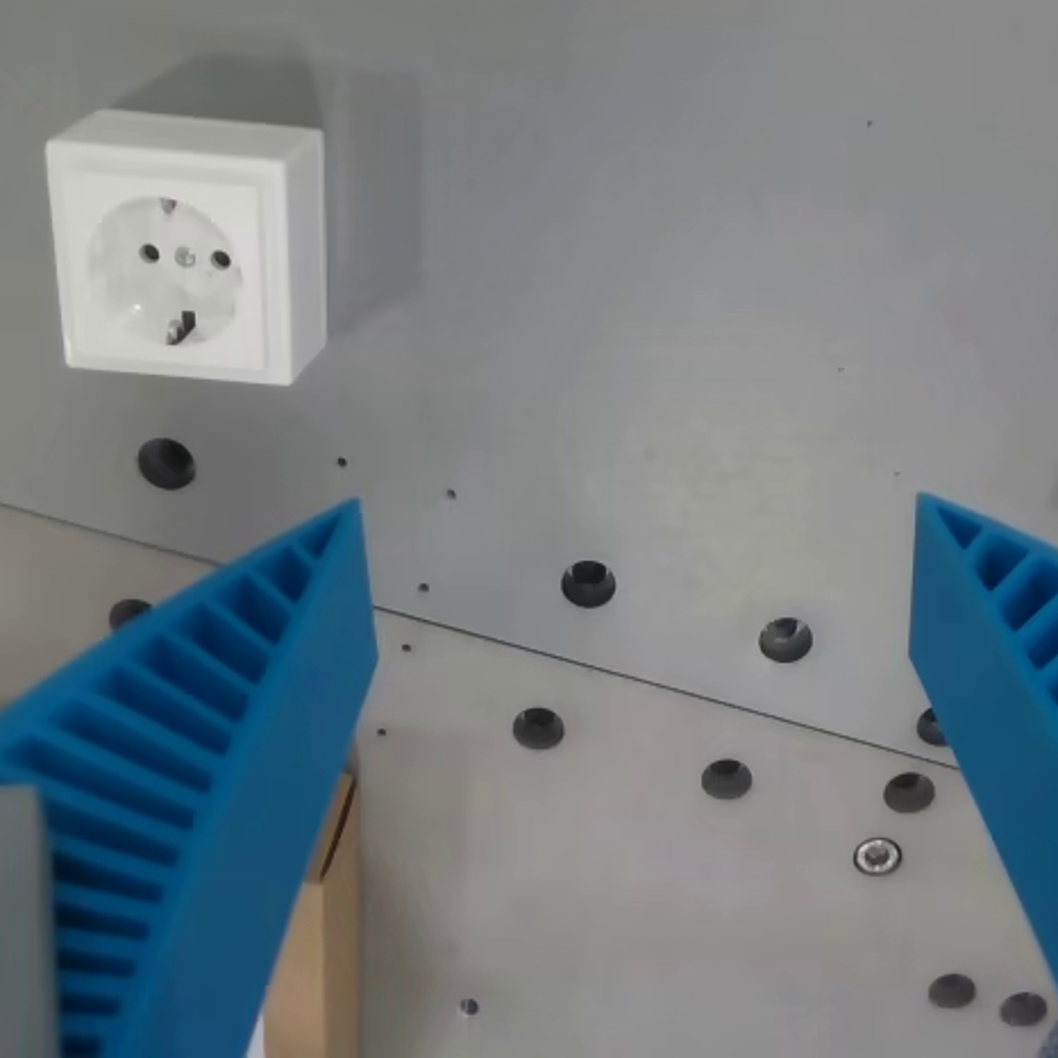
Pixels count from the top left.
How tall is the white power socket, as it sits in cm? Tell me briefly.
Its top is 5.1 centimetres up.
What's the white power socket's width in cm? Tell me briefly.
roughly 7.0 centimetres
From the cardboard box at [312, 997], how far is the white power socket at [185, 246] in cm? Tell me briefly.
My estimate is 24.8 centimetres.
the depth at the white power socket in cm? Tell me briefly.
It's 37.5 centimetres away.
